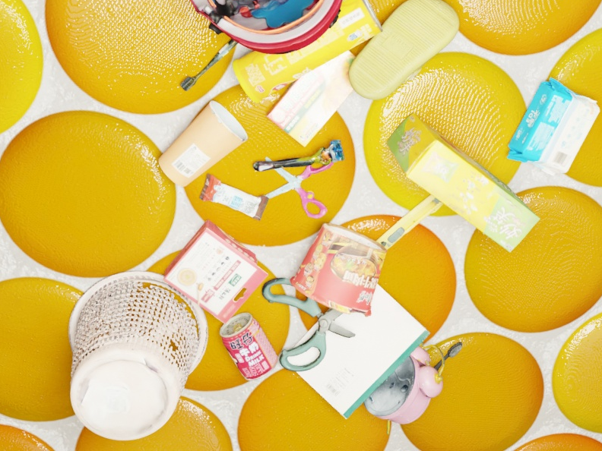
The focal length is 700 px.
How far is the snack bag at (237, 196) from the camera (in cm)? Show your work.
Endpoints: (203, 186), (264, 210)
Physical span ≈ 10.2 cm
Apparent span = √((264 - 203)² + (210 - 186)²) = 66 px
Depth = focal length · physical span / apparent span = 700 · 10.2 / 66 = 108.2 cm
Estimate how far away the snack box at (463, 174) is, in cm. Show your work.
Endpoints: (393, 132), (526, 235)
Physical span ≈ 25.5 cm
Apparent span = √((526 - 393)² + (235 - 132)²) = 168 px
Depth = focal length · physical span / apparent span = 700 · 25.5 / 168 = 106.2 cm
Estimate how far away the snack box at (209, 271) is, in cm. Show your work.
Endpoints: (183, 248), (248, 297)
Physical span ≈ 13.1 cm
Apparent span = √((248 - 183)² + (297 - 248)²) = 81 px
Depth = focal length · physical span / apparent span = 700 · 13.1 / 81 = 113.2 cm
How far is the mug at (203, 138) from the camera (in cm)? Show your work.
Endpoints: (169, 179), (233, 115)
Physical span ≈ 13.5 cm
Apparent span = √((233 - 169)² + (179 - 115)²) = 91 px
Depth = focal length · physical span / apparent span = 700 · 13.5 / 91 = 103.8 cm
